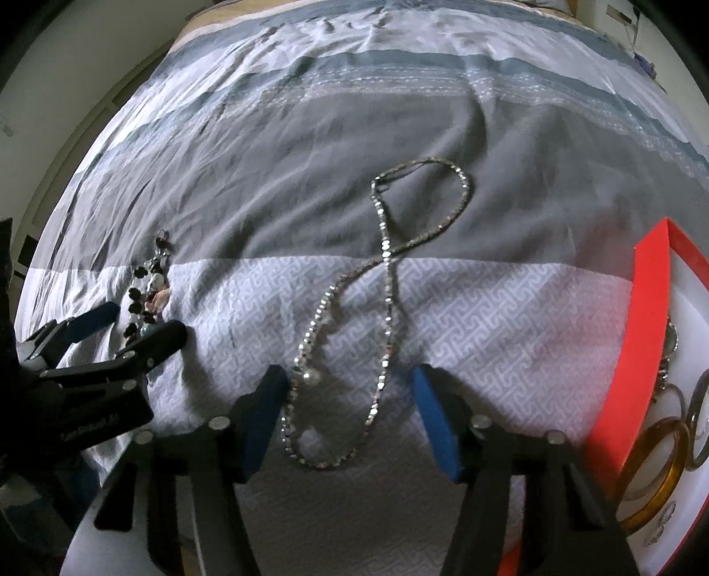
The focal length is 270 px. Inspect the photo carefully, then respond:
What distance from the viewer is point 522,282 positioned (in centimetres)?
10.8

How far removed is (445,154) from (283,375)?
0.483ft

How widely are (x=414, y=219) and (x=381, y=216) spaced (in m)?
0.02

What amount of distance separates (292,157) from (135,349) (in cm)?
14.9

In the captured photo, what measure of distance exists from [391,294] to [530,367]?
0.234 feet

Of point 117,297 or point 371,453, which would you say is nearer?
point 371,453

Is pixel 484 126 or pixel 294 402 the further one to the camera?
pixel 484 126

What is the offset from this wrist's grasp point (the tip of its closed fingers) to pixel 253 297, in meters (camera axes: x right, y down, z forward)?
(-0.050, -0.037, 0.003)

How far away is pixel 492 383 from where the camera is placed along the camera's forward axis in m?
0.10

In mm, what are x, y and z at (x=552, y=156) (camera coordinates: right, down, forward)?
(132, -93, 123)

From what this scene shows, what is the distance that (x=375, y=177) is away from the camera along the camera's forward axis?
0.14m

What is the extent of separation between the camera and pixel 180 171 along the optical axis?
0.19 m

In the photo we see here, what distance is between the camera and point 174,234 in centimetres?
16.3

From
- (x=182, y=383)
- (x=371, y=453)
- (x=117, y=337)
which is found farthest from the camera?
(x=117, y=337)

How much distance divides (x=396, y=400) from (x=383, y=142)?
0.15 meters

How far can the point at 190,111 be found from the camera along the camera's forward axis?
0.24 metres

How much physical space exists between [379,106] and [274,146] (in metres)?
0.08

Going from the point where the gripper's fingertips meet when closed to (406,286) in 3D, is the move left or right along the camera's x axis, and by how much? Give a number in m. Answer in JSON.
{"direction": "right", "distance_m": 0.023}

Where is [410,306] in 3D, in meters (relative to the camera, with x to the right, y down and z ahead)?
(0.026, 0.003, 0.116)

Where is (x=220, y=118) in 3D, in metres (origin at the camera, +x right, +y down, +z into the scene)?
(-0.131, -0.181, 0.207)

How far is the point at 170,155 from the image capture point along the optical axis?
21.0 cm

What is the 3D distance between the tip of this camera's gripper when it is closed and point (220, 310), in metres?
0.08

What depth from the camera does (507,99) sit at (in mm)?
148

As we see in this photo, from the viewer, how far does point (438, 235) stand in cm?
12.3

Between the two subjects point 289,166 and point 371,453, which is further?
point 289,166

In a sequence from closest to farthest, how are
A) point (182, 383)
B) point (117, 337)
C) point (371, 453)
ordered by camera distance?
point (371, 453) → point (182, 383) → point (117, 337)

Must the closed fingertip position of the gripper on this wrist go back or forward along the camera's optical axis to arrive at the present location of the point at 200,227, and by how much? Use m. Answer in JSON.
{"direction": "forward", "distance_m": 0.029}
